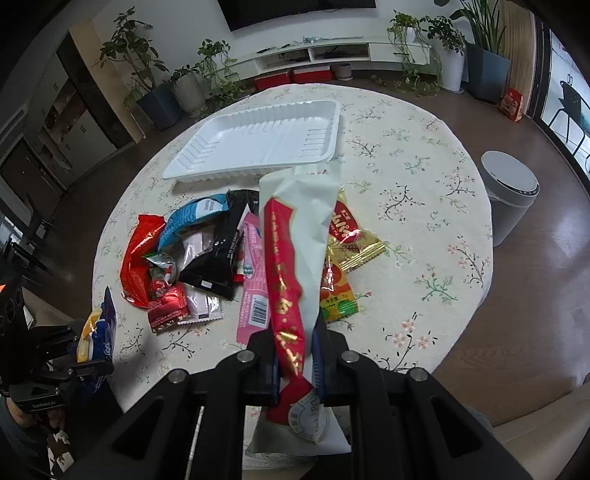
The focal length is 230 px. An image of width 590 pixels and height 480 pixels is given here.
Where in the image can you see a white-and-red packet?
(295, 259)

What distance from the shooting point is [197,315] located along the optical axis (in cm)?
19.3

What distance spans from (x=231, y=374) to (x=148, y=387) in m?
0.197

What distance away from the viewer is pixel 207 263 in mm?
196

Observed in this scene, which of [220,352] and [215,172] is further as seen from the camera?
[215,172]

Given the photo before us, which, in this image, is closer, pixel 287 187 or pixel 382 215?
pixel 287 187

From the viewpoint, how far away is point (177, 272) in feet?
0.760

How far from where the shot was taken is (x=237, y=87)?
5.236 ft

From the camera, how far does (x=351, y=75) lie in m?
1.511

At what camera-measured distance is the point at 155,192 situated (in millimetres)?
356

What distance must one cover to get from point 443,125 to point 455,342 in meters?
0.337

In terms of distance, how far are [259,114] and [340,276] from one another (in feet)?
1.163

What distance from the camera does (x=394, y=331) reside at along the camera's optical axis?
6.25 inches

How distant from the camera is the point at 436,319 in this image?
154 millimetres

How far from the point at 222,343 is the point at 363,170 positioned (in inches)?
9.72

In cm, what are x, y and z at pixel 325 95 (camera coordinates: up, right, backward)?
(35.2, 6.4, -40.1)

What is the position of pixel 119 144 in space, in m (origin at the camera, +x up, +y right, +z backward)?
(1.615, -2.548, -2.225)

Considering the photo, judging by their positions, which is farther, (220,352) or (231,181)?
(231,181)
